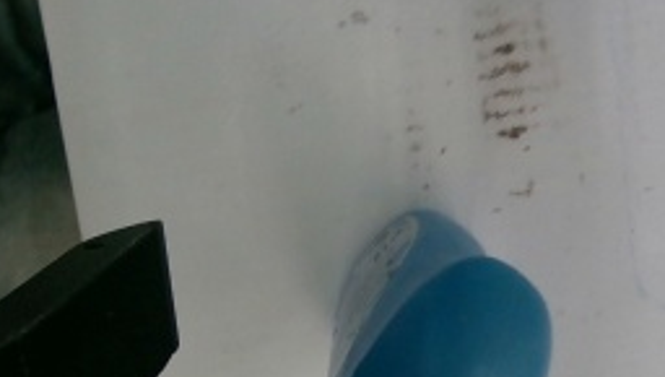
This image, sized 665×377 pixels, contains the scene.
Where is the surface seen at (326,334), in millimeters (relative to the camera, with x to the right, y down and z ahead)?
(-3, 81, 313)

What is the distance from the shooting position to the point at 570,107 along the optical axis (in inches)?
11.84

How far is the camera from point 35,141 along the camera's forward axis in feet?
1.448

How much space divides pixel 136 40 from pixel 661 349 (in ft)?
1.110

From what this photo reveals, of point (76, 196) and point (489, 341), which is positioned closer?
point (489, 341)

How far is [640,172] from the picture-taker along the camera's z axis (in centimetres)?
30.0

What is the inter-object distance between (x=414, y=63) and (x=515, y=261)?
0.123 meters

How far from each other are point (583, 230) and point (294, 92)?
17.7cm

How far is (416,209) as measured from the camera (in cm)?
30.7

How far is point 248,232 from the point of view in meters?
0.312

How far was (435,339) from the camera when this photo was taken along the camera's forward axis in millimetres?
147

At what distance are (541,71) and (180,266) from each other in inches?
8.78

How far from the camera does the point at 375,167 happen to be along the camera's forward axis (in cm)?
30.7

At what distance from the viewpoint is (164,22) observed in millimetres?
309

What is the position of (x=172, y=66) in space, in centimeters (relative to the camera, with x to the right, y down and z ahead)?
(-8.3, -6.4, 31.0)

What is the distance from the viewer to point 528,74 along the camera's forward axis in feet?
0.988

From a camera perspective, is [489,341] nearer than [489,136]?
Yes

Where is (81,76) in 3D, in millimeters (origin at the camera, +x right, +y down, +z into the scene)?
(-130, -58, 313)

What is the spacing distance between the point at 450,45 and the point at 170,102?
0.500 feet

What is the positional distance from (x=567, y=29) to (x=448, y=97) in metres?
0.076

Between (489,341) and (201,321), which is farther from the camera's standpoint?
(201,321)
